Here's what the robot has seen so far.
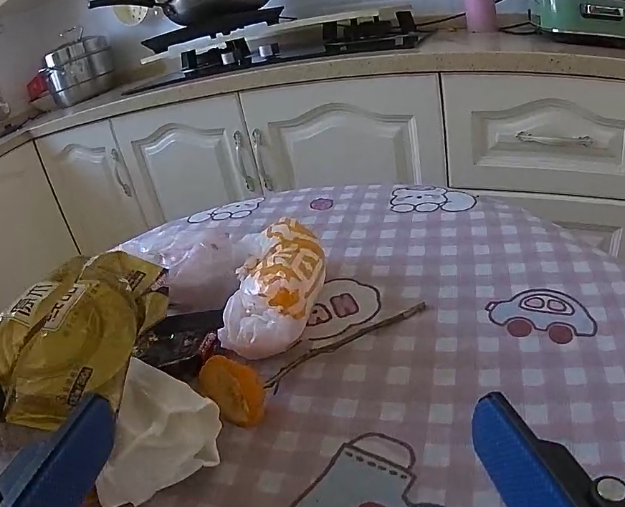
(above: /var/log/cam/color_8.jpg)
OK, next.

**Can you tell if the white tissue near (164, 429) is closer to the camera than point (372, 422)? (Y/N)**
Y

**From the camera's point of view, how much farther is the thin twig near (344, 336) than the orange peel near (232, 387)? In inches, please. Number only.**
2.2

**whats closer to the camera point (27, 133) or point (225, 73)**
point (225, 73)

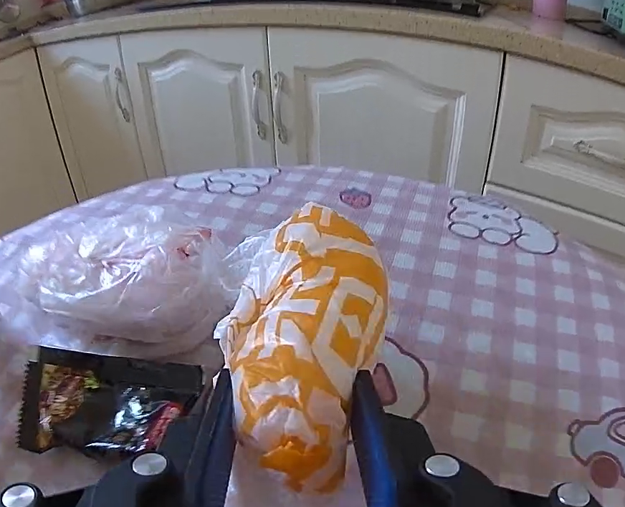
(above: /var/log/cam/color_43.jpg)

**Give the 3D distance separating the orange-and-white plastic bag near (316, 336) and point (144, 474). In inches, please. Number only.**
2.4

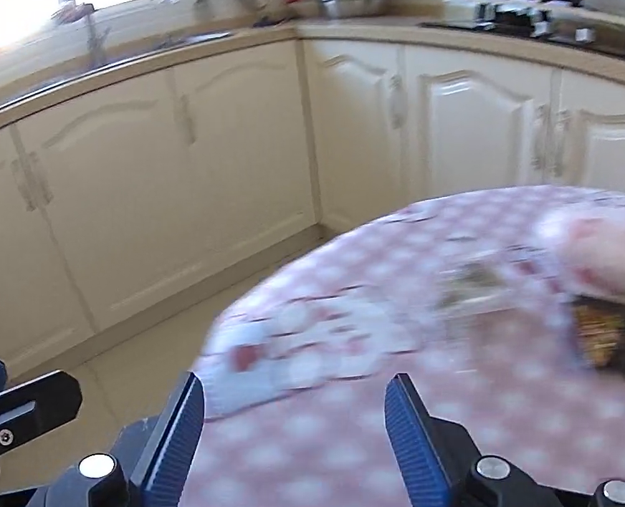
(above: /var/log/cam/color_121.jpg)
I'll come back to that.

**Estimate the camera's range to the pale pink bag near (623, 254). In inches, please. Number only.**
8.5

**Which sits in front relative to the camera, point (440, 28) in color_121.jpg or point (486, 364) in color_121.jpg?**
point (486, 364) in color_121.jpg

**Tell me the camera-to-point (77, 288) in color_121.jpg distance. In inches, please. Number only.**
43.9

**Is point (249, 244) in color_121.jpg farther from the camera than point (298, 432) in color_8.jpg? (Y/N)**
Y

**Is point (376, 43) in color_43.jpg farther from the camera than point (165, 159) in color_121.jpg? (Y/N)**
N

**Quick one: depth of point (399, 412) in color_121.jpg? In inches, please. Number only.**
4.1

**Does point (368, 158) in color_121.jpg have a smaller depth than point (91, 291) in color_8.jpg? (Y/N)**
N

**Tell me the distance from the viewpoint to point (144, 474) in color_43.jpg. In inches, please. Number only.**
2.8

